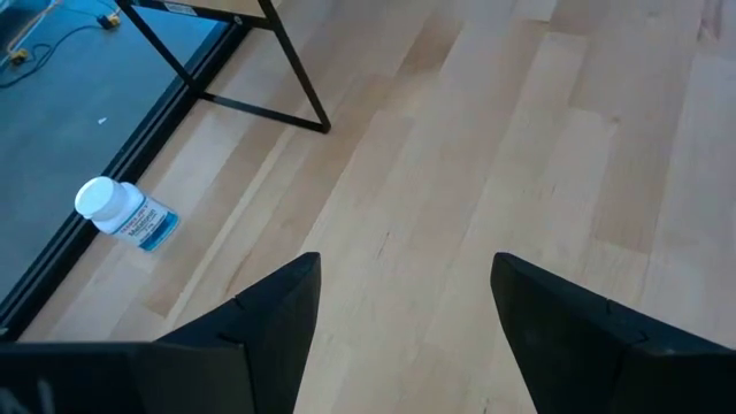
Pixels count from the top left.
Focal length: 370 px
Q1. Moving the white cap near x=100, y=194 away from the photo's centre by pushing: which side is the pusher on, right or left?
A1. right

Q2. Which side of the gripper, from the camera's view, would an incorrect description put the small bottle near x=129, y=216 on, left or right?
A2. right

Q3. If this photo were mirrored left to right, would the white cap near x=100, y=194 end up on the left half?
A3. no

